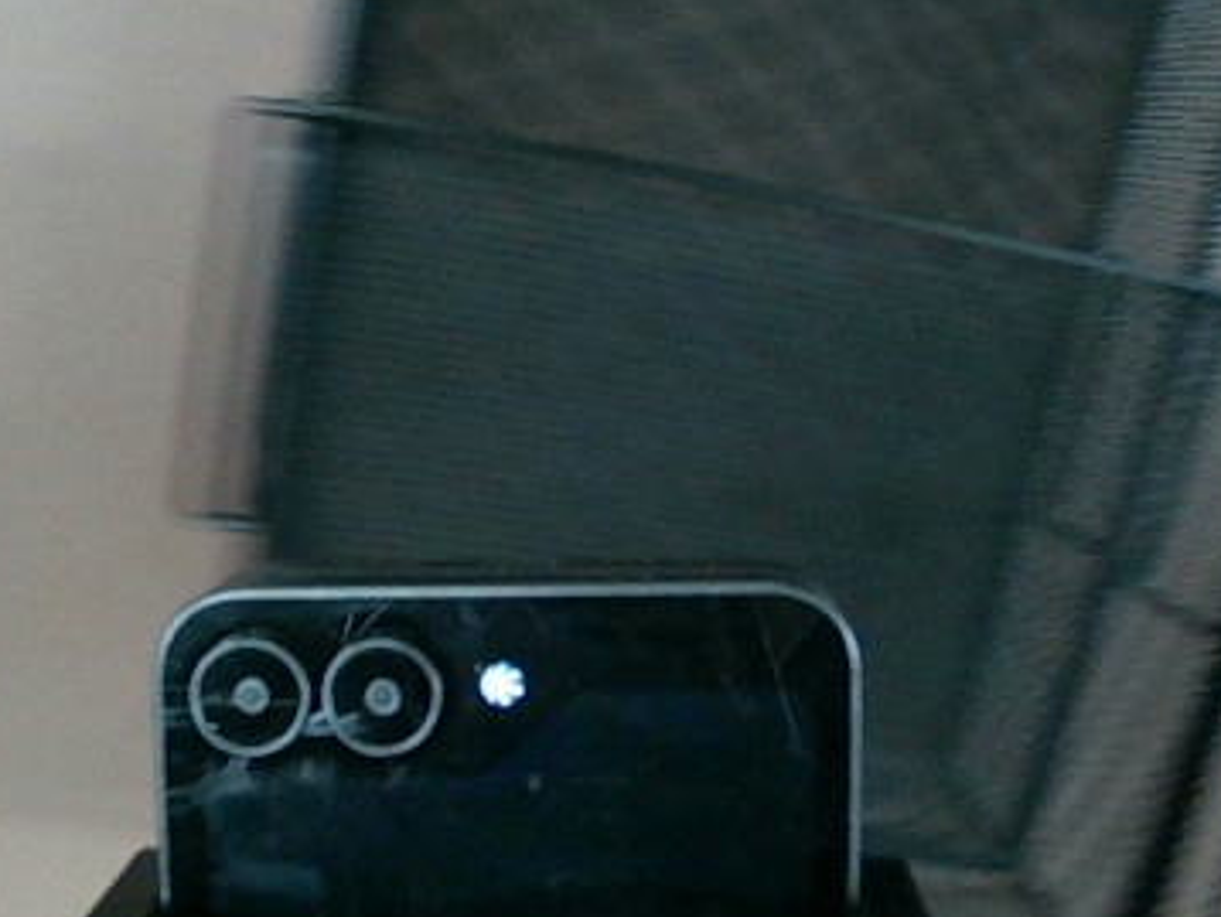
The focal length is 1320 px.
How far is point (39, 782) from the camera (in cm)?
42.7
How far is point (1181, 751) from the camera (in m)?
0.341
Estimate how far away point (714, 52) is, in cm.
39.9
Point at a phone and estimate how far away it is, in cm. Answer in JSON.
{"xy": [516, 864], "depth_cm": 14.1}
